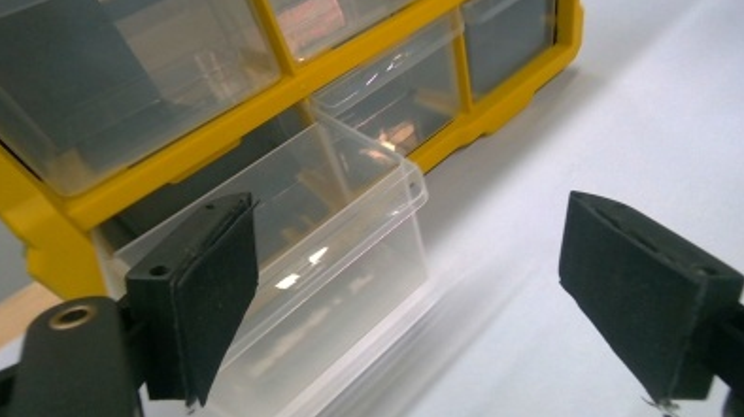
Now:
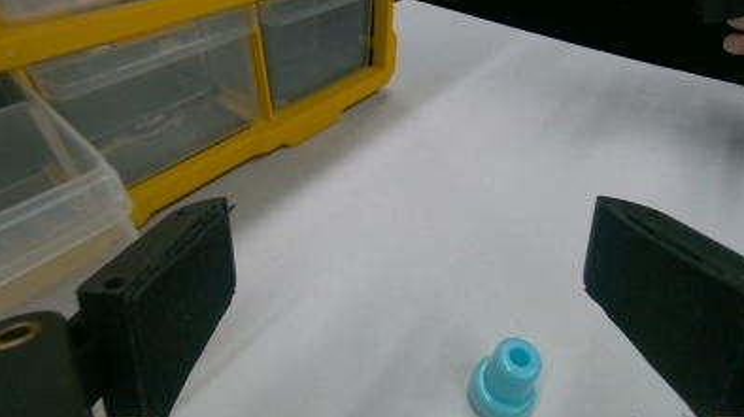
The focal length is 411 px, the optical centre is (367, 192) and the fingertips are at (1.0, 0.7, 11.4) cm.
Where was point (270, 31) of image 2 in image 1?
[470, 29]
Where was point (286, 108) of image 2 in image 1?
[481, 99]
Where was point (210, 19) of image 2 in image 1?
[426, 30]
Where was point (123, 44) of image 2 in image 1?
[367, 64]
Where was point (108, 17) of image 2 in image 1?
[358, 45]
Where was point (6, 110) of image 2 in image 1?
[307, 129]
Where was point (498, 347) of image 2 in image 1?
out of view
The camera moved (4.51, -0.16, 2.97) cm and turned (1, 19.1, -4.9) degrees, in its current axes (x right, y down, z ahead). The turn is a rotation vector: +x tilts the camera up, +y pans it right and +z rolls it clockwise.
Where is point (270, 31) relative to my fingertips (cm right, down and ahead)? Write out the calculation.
Match in image 1: (470, 29)
Lens distortion: small
Corrected for the turn = (470, 29) rotated by (-1, -19.1, 4.9) degrees = (343, 45)
Shift in x = 343 − 270 = 73 px
Pixels from centre = 343 − 367 = -24 px
Depth = (focal length × move right − pixels from centre × move ahead) ÷ shift = (411 × 4.51 − (-24) × 2.97) ÷ 73 = (1853.61 − (-71.28)) ÷ 73 = 1924.89 ÷ 73 = 26.4 cm
Right of the camera = (x − centre x) × depth ÷ focal length = (270 − 367) × 26.4 ÷ 411 = -6.2 cm
Down from the camera = (y − centre y) × depth ÷ focal length = (31 − 192) × 26.4 ÷ 411 = -10.3 cm
Offset = (right, down, depth) − fingertips = (-6.2, -10.3, 26.4) − (1.0, 0.7, 11.4) = (-7.2, -11.0, 15.0) cm
Would the fingertips close on that exact spot? no
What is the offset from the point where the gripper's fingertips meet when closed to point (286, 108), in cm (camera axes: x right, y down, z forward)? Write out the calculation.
Match in image 1: (481, 99)
Lens distortion: small
Corrected for the turn = (481, 99) rotated by (-1, -19.1, 4.9) degrees = (348, 114)
Shift in x = 348 − 286 = 62 px
Pixels from centre = 348 − 367 = -19 px
Depth = (focal length × move right − pixels from centre × move ahead) ÷ shift = (411 × 4.51 − (-19) × 2.97) ÷ 62 = (1853.61 − (-56.43)) ÷ 62 = 1910.04 ÷ 62 = 30.8 cm
Right of the camera = (x − centre x) × depth ÷ focal length = (286 − 367) × 30.8 ÷ 411 = -6.1 cm
Down from the camera = (y − centre y) × depth ÷ focal length = (108 − 192) × 30.8 ÷ 411 = -6.3 cm
Offset = (right, down, depth) − fingertips = (-6.1, -6.3, 30.8) − (1.0, 0.7, 11.4) = (-7.1, -7.0, 19.4) cm
Would the fingertips close on that exact spot? no
